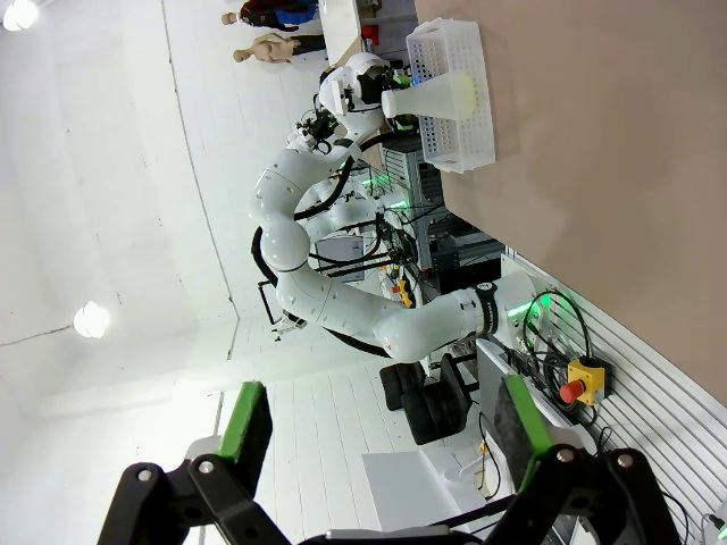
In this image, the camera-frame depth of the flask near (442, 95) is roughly 67 centimeters.
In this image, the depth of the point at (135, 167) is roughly 398 centimeters.
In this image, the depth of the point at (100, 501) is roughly 252 centimeters.
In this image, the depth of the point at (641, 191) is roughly 39 centimeters.
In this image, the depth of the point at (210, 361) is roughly 421 centimeters.
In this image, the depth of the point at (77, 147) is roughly 369 centimeters.
